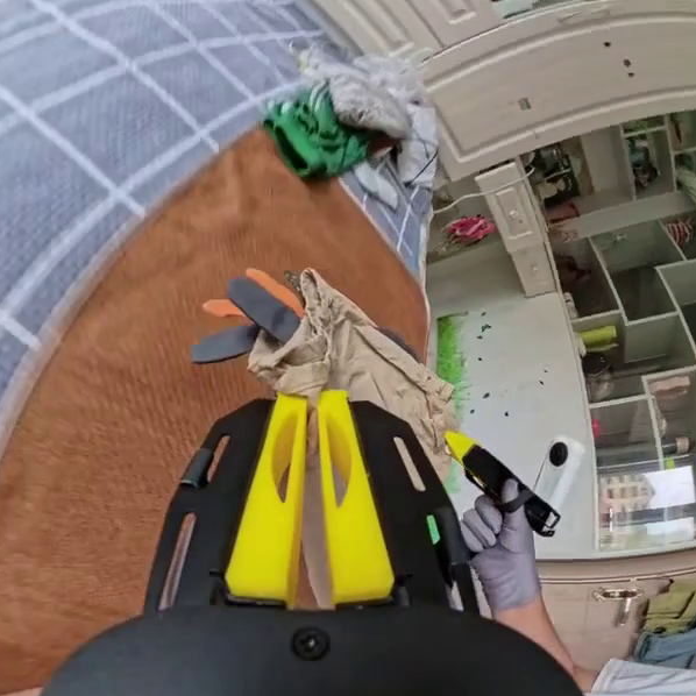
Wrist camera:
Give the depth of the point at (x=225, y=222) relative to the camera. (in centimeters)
Approximately 52.2 centimeters
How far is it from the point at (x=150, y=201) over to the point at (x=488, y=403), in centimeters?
Approximately 213.6 centimeters
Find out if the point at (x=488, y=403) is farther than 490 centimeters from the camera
No
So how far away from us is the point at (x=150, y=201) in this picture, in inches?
Approximately 16.2 inches
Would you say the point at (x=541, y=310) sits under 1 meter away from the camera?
No
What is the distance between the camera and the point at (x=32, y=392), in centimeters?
Approximately 23.5 centimeters
